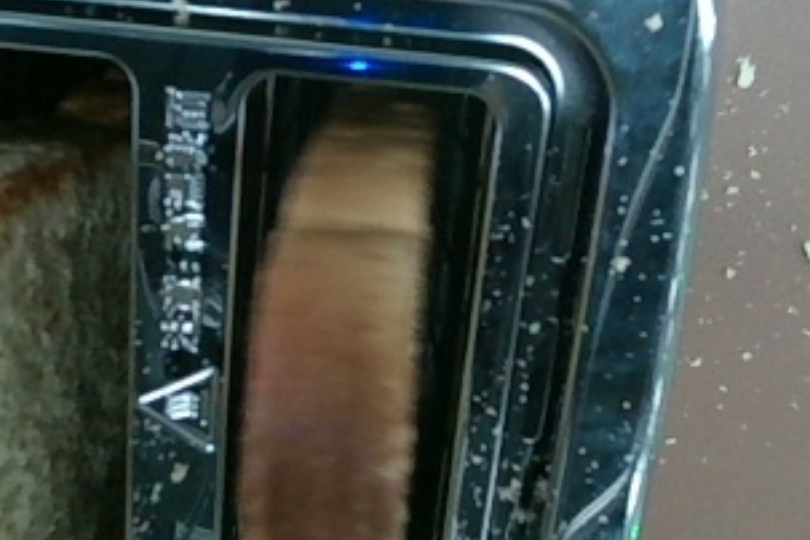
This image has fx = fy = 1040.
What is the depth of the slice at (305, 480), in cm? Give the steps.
Actual size ≈ 2.1 cm
Opposite edges: (238, 475), (408, 489)
Size in pixels = √((408 - 238)² + (489 - 475)²) = 171 px
Depth = focal length · actual size / size in pixels = 1040 · 2.1 / 171 = 12.8 cm
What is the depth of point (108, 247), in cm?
18.4
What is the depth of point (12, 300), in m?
0.152
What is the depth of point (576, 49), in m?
0.144
